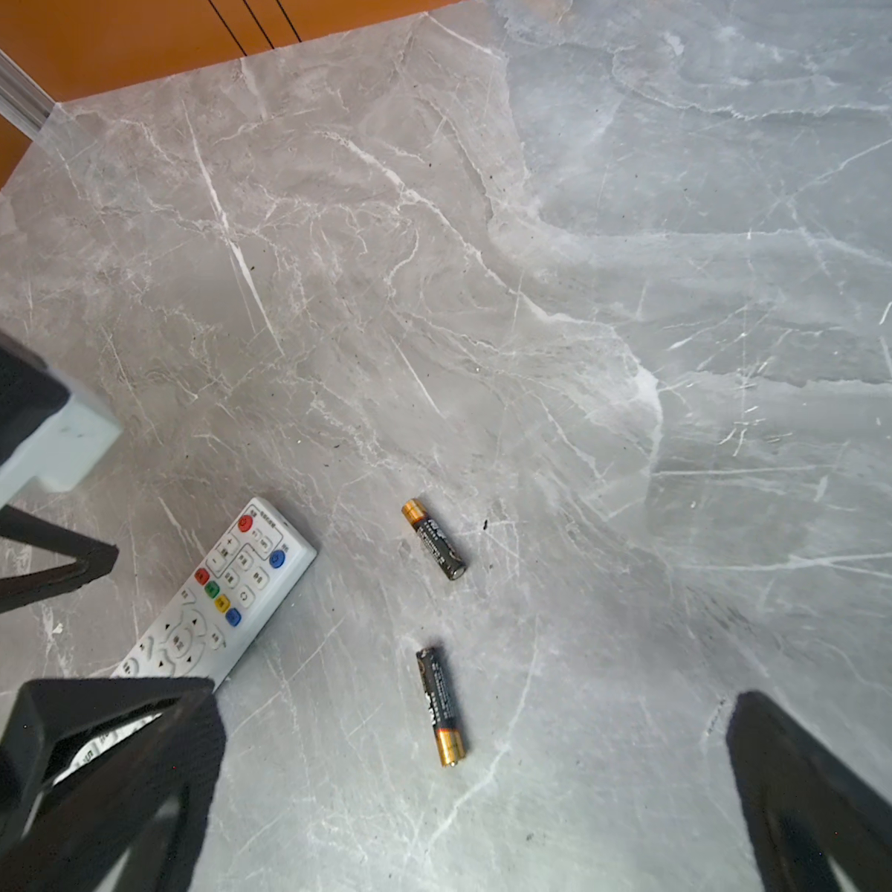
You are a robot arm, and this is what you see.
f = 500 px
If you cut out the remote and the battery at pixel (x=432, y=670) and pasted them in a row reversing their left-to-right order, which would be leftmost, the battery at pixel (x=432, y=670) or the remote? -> The battery.
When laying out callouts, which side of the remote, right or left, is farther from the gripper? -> Left.
